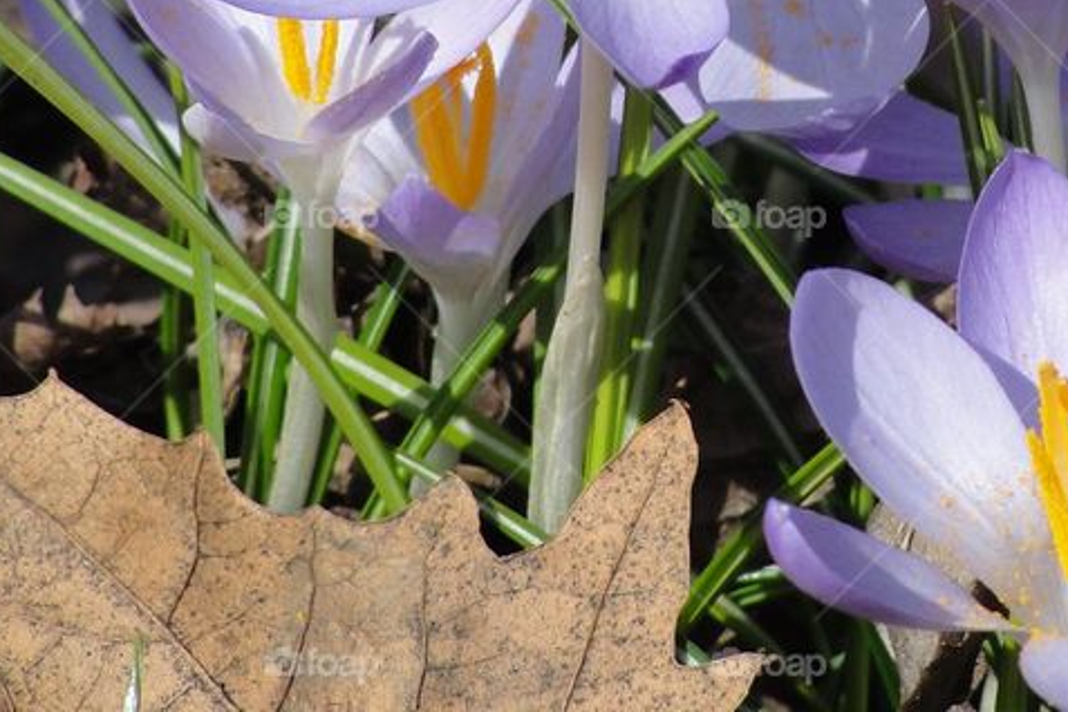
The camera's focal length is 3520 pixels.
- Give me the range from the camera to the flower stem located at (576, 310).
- 24.9 centimetres
